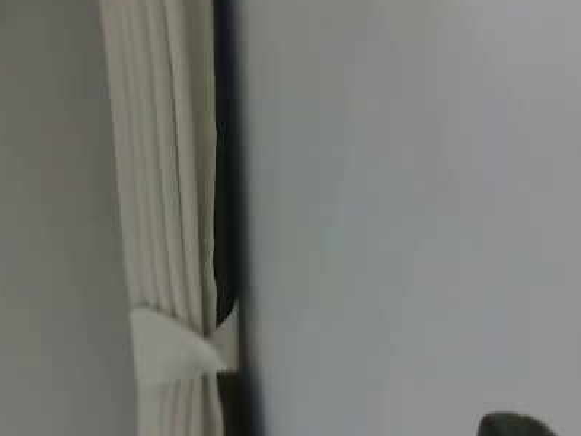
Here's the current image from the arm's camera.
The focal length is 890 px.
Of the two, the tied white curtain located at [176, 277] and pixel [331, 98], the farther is the tied white curtain located at [176, 277].
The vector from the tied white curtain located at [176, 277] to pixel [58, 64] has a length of 0.45m.
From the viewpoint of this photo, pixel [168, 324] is 1.23m away.
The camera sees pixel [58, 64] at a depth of 1.43m.
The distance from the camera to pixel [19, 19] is 1.41m.
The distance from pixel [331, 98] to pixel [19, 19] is 0.68m.
